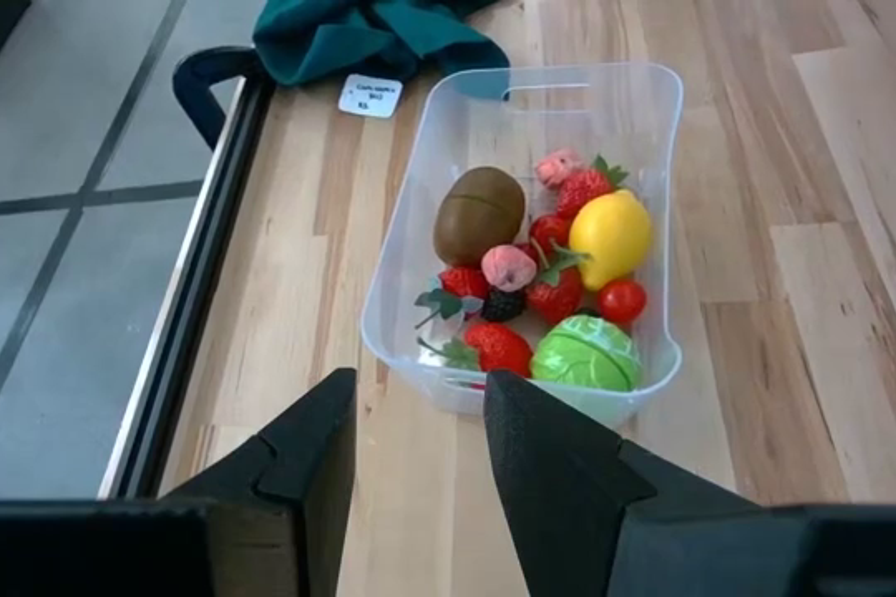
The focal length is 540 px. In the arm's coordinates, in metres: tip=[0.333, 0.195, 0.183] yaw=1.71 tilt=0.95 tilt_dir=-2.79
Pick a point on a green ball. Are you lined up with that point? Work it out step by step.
Green ball: pixel (586, 352)
Spot straight below the gripper: (516, 544)
Error right in the picture ≈ 0.045 m
Error up in the picture ≈ 0.069 m
Picture right, in the arm's axes = (cos(yaw), sin(yaw)) = (cos(1.71), sin(1.71)) = (-0.139, 0.990)
Picture up, in the arm's axes = (-sin(yaw), cos(yaw)) = (-0.990, -0.139)
Move = error right · picture right + error up · picture up = 0.045 · (-0.139, 0.990) + 0.069 · (-0.990, -0.139) = (-0.075, 0.035) m
Goal = tip + move = (0.333, 0.195) + (-0.075, 0.035) = (0.258, 0.230) m
Length of the move = √((-0.075)² + 0.035²) = 0.083 m
Lined up (within 0.02 m)? 0.083 ≥ 0.02, so no
